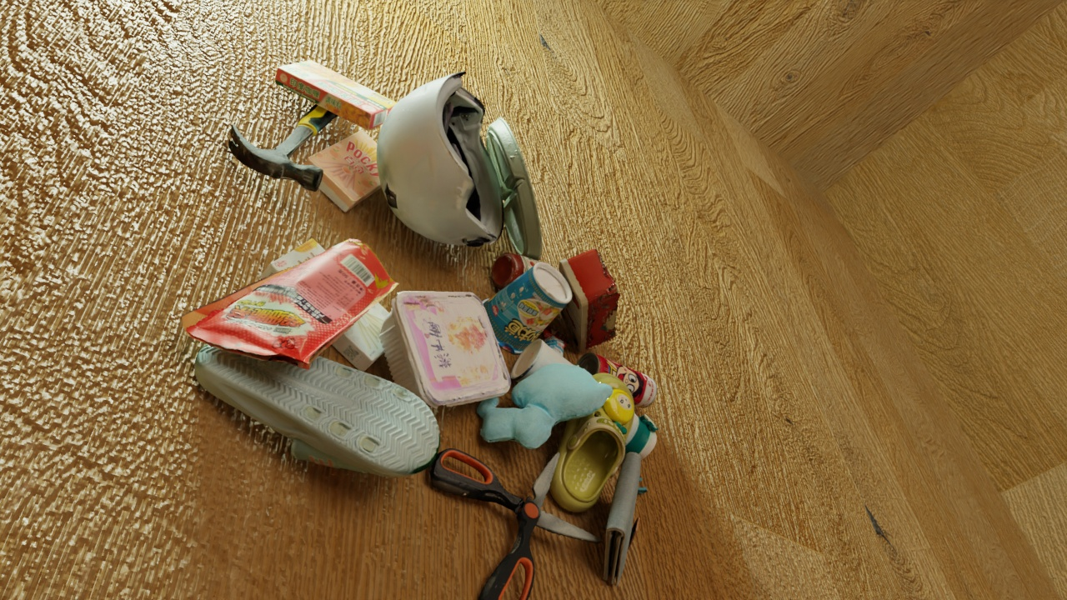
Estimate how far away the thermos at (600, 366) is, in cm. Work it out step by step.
Edge pixels: (518, 356), (657, 441)
Real span parallel to the image plane: about 22.6 cm
Span in the image = sqrt((657 - 518)^2 + (441 - 356)^2) = 163 px
Focal length: about 760 px
Distance = focal length * real span / span in the image = 760 * 22.6 / 163 = 105.4 cm
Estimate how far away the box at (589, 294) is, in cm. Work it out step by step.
Edge pixels: (577, 255), (605, 341)
Real span parallel to the image plane: about 13.7 cm
Span in the image = sqrt((605 - 577)^2 + (341 - 255)^2) = 90 px
Distance = focal length * real span / span in the image = 760 * 13.7 / 90 = 115.7 cm
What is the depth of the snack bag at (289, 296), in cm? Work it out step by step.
Edge pixels: (195, 339), (376, 256)
Real span parallel to the image plane: about 20.0 cm
Span in the image = sqrt((376 - 195)^2 + (339 - 256)^2) = 199 px
Distance = focal length * real span / span in the image = 760 * 20.0 / 199 = 76.4 cm
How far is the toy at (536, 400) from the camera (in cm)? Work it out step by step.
Edge pixels: (483, 439), (591, 375)
Real span parallel to the image plane: about 15.7 cm
Span in the image = sqrt((591 - 483)^2 + (439 - 375)^2) = 126 px
Distance = focal length * real span / span in the image = 760 * 15.7 / 126 = 94.7 cm
